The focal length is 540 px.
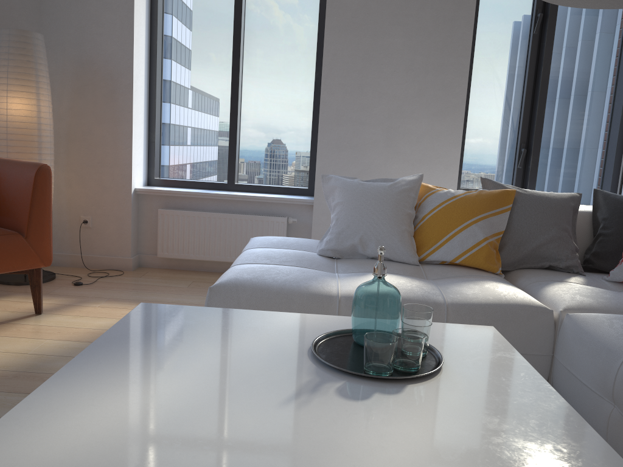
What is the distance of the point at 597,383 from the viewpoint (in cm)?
173

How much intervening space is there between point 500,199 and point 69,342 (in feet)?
7.15

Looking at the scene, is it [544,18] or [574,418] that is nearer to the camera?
[574,418]

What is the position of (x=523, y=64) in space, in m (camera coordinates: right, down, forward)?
(1.61, -1.29, 4.11)

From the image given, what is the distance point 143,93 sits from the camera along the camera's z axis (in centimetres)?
397

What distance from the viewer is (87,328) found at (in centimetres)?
269

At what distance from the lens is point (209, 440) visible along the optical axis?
3.00ft

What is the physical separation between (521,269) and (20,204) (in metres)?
2.53

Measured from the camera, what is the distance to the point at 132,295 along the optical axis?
10.9ft

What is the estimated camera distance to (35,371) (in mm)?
2167

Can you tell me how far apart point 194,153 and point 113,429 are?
352 cm

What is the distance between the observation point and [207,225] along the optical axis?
392 centimetres

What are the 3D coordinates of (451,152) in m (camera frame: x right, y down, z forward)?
(0.98, -0.57, 3.76)

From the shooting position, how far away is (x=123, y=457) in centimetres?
85

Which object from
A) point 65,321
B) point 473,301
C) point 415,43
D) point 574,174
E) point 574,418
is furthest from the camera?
point 574,174

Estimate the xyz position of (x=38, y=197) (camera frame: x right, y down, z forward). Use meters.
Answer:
(-1.38, -0.18, 2.73)

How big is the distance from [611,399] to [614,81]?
3.28m

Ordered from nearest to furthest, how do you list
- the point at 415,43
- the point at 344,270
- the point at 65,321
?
the point at 344,270 < the point at 65,321 < the point at 415,43

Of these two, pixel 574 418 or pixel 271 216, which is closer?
pixel 574 418

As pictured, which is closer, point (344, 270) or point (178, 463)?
point (178, 463)

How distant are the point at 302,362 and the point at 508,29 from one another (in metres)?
3.67

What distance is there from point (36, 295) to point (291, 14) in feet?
8.80

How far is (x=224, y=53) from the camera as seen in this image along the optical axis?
4147 millimetres
